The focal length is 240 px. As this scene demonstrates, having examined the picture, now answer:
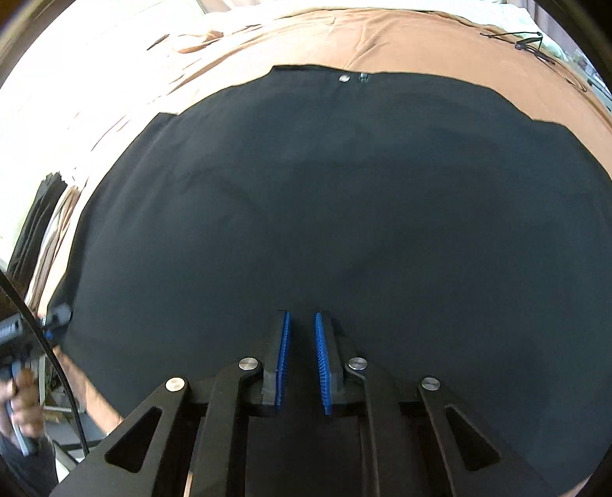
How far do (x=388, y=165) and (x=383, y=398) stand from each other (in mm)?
152

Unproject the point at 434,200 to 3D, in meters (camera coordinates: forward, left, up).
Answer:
(0.149, -0.088, 0.033)

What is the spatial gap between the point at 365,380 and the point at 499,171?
0.622 feet

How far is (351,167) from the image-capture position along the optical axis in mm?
168

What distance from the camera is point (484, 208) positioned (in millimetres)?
138

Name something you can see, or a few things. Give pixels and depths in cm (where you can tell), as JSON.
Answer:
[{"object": "cable", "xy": [532, 40]}, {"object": "garment", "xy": [344, 196], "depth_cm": 16.0}]

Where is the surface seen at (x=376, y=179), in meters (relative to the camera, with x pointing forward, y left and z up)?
(0.162, -0.049, 0.049)

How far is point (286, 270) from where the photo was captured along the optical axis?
14.6 cm

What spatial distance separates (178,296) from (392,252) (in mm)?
144

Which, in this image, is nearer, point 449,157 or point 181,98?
point 449,157

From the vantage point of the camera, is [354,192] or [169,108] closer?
[354,192]

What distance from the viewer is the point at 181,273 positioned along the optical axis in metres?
0.159

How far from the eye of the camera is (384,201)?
0.154 metres

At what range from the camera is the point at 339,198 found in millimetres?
160

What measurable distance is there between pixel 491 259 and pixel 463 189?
2.17 inches

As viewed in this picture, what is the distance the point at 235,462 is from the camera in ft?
0.122

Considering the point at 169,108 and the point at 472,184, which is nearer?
the point at 472,184

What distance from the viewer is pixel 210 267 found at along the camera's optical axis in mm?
155
